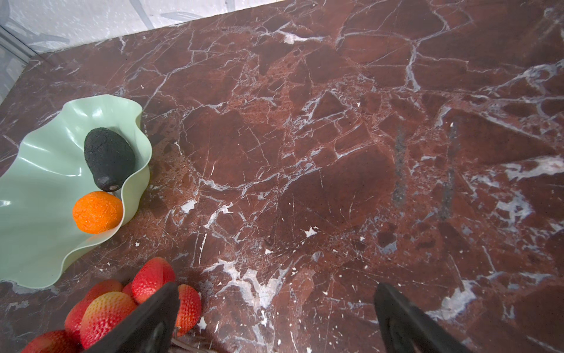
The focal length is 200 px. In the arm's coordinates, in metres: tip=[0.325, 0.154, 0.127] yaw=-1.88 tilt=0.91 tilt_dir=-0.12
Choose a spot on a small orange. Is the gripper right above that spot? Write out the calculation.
Small orange: at (98, 209)
Going straight down, the gripper lands at: (300, 281)
Offset right in the picture ≈ -0.227 m
Offset up in the picture ≈ 0.073 m
Picture right, in the arm's axes = (cos(yaw), sin(yaw)) = (cos(-1.88), sin(-1.88)) = (-0.304, -0.953)
Picture up, in the arm's axes = (-sin(yaw), cos(yaw)) = (0.953, -0.304)
Move = offset right * picture right + offset up * picture up = -0.227 * (-0.304, -0.953) + 0.073 * (0.953, -0.304) = (0.139, 0.194) m
Target = tip + move = (0.325, 0.154) + (0.139, 0.194) = (0.464, 0.348) m
Length of the move = sqrt(0.139^2 + 0.194^2) = 0.239 m
Lined up (within 0.02 m)? 0.239 >= 0.02, so no
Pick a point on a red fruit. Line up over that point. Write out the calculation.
Red fruit: at (155, 274)
Going straight down, the gripper lands at: (300, 281)
Offset right in the picture ≈ -0.124 m
Offset up in the picture ≈ 0.008 m
Picture right, in the arm's axes = (cos(yaw), sin(yaw)) = (cos(-1.88), sin(-1.88)) = (-0.304, -0.953)
Picture up, in the arm's axes = (-sin(yaw), cos(yaw)) = (0.953, -0.304)
Move = offset right * picture right + offset up * picture up = -0.124 * (-0.304, -0.953) + 0.008 * (0.953, -0.304) = (0.045, 0.116) m
Target = tip + move = (0.325, 0.154) + (0.045, 0.116) = (0.370, 0.270) m
Length of the move = sqrt(0.045^2 + 0.116^2) = 0.124 m
Lined up already (within 0.02 m)? 0.124 >= 0.02, so no
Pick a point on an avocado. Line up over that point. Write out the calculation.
Avocado: at (108, 152)
Going straight down, the gripper lands at: (300, 281)
Offset right in the picture ≈ -0.231 m
Offset up in the picture ≈ 0.140 m
Picture right, in the arm's axes = (cos(yaw), sin(yaw)) = (cos(-1.88), sin(-1.88)) = (-0.304, -0.953)
Picture up, in the arm's axes = (-sin(yaw), cos(yaw)) = (0.953, -0.304)
Move = offset right * picture right + offset up * picture up = -0.231 * (-0.304, -0.953) + 0.140 * (0.953, -0.304) = (0.204, 0.178) m
Target = tip + move = (0.325, 0.154) + (0.204, 0.178) = (0.529, 0.332) m
Length of the move = sqrt(0.204^2 + 0.178^2) = 0.271 m
Lined up already (within 0.02 m)? 0.271 >= 0.02, so no
